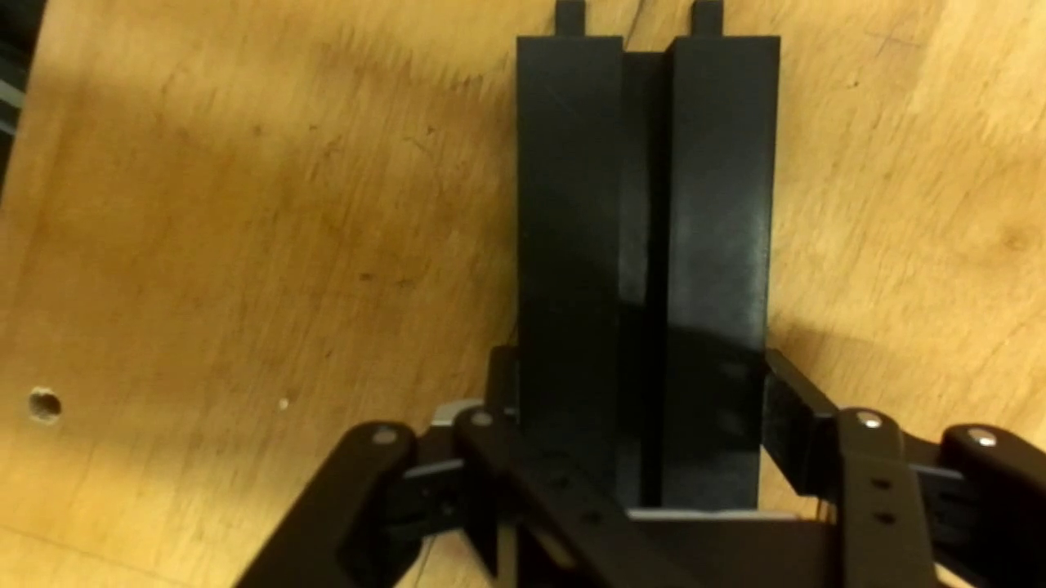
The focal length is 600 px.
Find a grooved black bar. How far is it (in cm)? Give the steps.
Position in the image: (724, 78)
Opposite edges: (668, 271), (766, 273)
Size in the image = sqrt((766 - 668)^2 + (273 - 271)^2) = 98 px
Physical size ≈ 2.5 cm
Depth = focal length * physical size / size in the image = 600 * 2.5 / 98 = 15.3 cm
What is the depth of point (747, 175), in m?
0.149
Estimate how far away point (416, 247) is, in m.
0.166
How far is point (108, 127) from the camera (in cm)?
16.0
